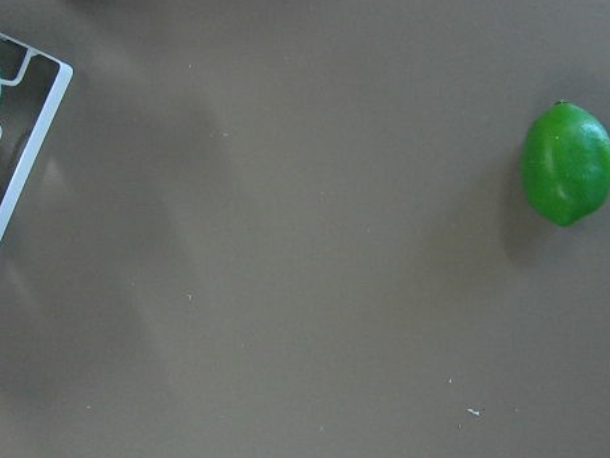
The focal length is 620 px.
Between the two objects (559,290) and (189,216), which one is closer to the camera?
(559,290)

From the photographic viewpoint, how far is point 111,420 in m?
0.420

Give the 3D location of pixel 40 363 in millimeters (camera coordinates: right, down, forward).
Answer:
(-178, 91, 427)

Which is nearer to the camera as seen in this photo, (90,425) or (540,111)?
(540,111)

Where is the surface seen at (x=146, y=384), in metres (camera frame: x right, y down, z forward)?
(-0.105, 0.103, 0.416)

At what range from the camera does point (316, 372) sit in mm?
400

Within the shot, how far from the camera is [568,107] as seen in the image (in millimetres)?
349

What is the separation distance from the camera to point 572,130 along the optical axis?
1.115ft

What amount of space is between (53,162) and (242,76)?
0.465ft

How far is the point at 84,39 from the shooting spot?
0.423 m

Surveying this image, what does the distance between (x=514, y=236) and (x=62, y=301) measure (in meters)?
0.301

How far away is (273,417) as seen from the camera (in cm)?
40.4

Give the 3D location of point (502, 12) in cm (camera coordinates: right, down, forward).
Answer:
(12.5, -13.8, 38.3)

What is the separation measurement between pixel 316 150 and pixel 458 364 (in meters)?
0.164

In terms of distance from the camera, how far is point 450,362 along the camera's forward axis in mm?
387

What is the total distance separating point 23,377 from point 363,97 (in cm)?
29.6

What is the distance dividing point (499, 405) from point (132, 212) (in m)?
0.269

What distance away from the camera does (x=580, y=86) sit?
37.7 cm

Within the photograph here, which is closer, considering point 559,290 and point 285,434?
point 559,290

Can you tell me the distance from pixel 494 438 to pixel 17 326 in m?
0.323

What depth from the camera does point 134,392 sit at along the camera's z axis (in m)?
0.417
